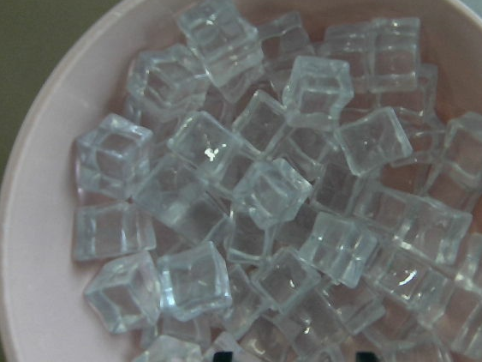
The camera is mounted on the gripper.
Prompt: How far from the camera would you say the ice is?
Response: Somewhere near 0.17 metres.

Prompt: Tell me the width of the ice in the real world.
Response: Somewhere near 0.03 metres.

